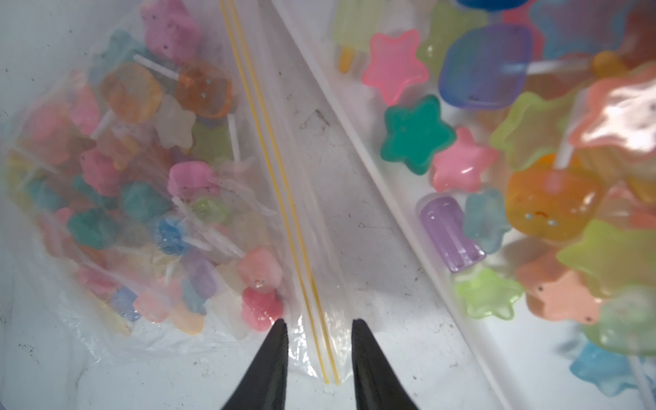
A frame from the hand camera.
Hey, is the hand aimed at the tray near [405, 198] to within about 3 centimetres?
no
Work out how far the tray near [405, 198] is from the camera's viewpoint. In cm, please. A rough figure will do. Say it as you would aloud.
nine centimetres
